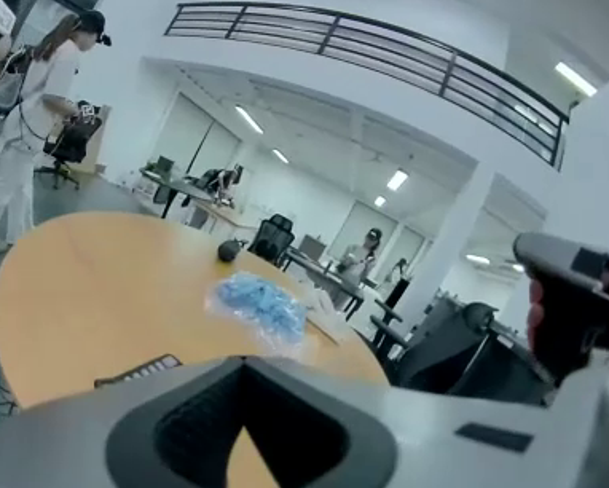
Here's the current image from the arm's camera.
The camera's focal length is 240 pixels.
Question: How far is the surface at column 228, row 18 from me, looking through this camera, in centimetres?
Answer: 273 cm

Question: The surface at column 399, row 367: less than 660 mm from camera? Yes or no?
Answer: no

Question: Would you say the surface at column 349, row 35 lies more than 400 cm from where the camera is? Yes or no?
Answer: no

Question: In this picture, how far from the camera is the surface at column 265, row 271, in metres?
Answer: 0.93 m

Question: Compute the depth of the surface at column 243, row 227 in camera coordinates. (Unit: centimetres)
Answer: 328 cm

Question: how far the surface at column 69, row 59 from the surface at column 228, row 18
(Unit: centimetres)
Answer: 334 cm

